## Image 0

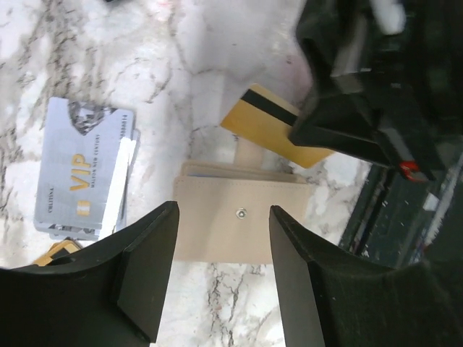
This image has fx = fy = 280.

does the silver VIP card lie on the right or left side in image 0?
left
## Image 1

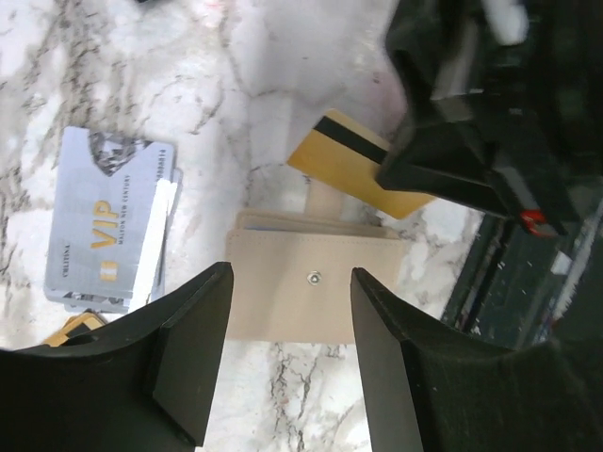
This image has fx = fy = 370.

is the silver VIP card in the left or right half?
left
